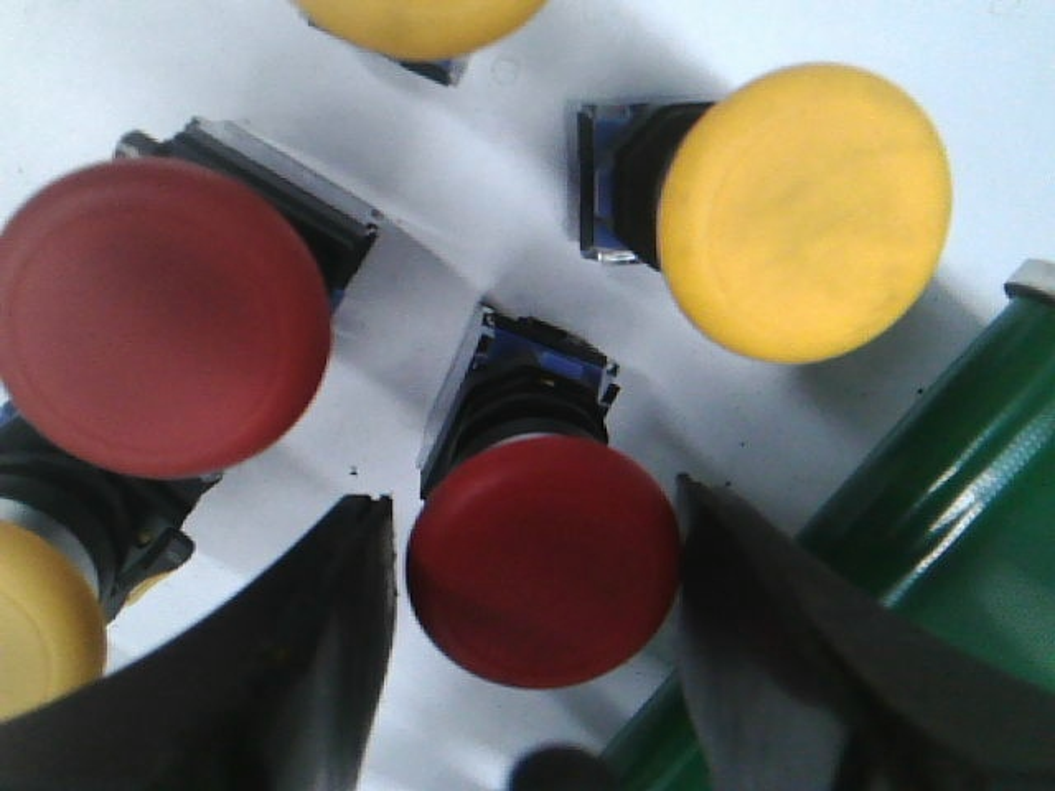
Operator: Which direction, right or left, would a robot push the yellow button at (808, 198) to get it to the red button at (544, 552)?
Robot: left
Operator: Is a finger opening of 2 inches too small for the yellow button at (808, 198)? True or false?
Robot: false
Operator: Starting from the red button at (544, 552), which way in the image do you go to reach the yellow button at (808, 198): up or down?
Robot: up
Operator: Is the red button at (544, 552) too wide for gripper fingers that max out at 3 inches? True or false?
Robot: false
